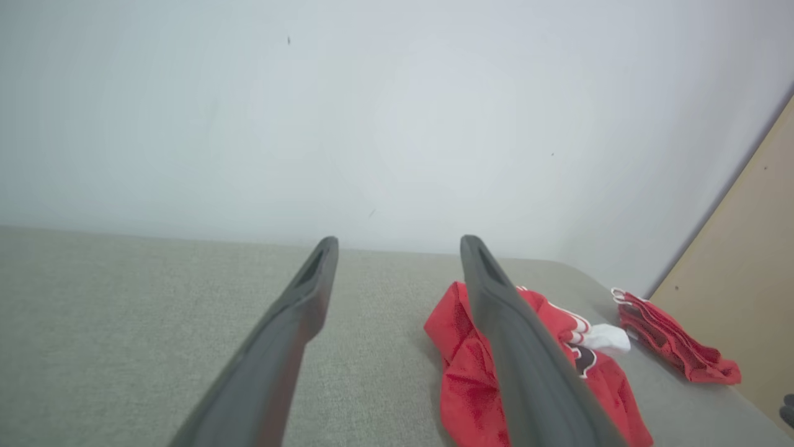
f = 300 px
<question>Give me the width of the red cloth at <652, 326>, please. A rough figure will do. Spell it out.</question>
<answer>five centimetres</answer>
<question>Say the depth of the red cloth at <652, 326>. A rough figure will do. Spell it out.</question>
<answer>forty-one centimetres</answer>
